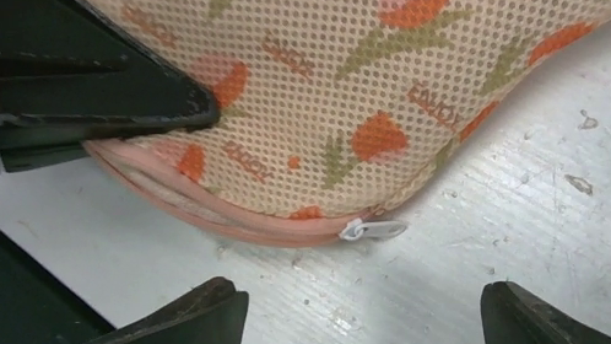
**Question:** how far do I still have to push forward to be even with the bag at (358, 35)
(A) 15.7 cm (B) 9.2 cm
**Answer:** (B) 9.2 cm

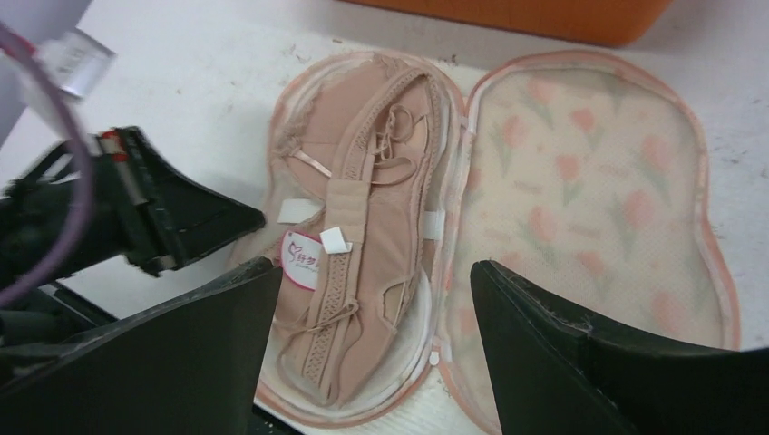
**Question:** how far do I still have to push forward to be even with the white elastic strap at (300, 208)
(A) 13.7 cm (B) 6.7 cm (C) 1.6 cm (D) 3.2 cm
**Answer:** (A) 13.7 cm

